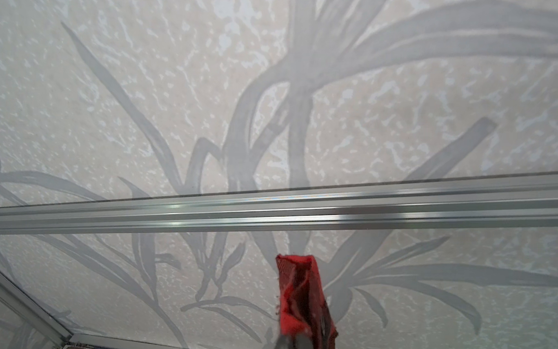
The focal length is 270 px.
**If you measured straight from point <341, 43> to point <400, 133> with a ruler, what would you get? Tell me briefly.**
Looks like 93 mm.

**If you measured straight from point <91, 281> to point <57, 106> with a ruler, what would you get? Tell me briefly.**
Looks like 382 mm.

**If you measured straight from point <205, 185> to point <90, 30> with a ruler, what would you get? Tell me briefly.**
Looks like 183 mm.

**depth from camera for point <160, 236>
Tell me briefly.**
The camera is 437 mm from point <160, 236>.

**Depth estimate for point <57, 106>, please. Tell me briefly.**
The camera is 344 mm from point <57, 106>.

